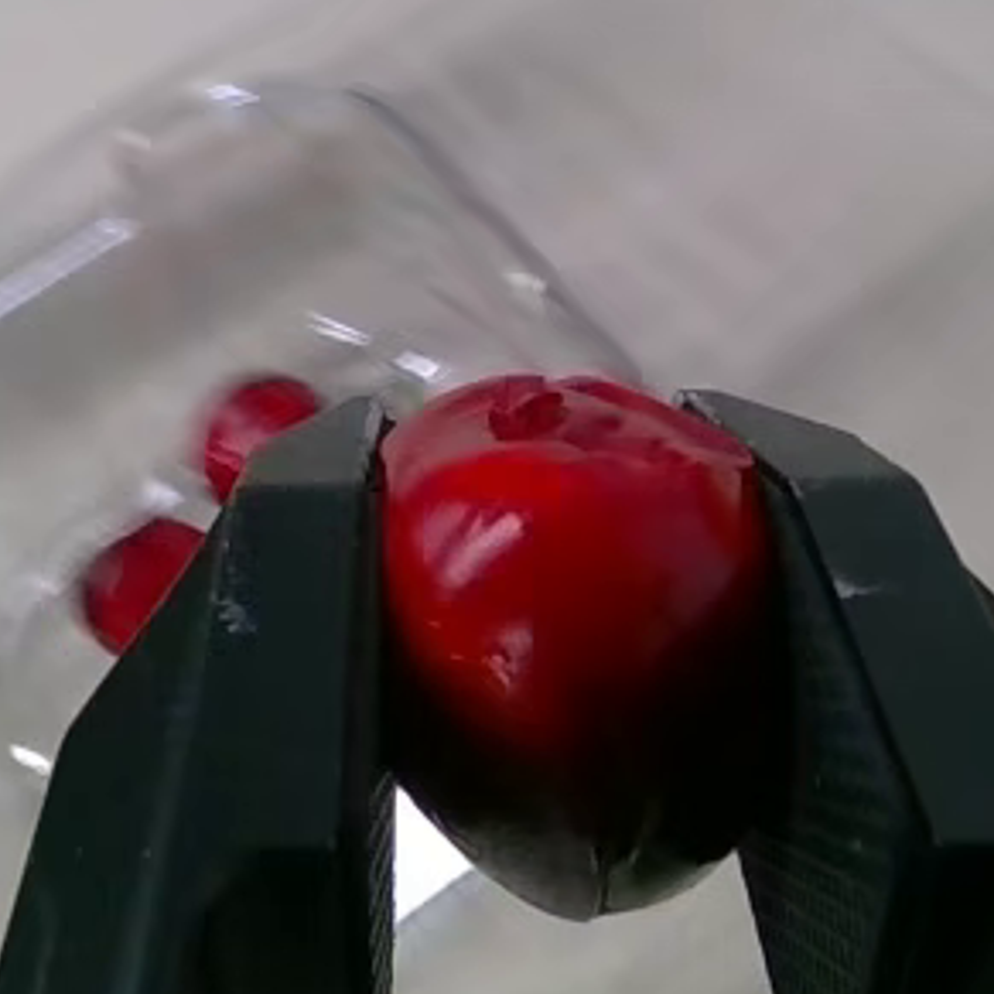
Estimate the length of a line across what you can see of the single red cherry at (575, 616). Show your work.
Physical span ≈ 3.2 cm
Edges: (575, 377), (575, 920)
Span in pixels = 920 - 377 = 543 px
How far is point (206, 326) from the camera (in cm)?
32.0
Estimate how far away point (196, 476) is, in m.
0.30
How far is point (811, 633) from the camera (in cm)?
6.9
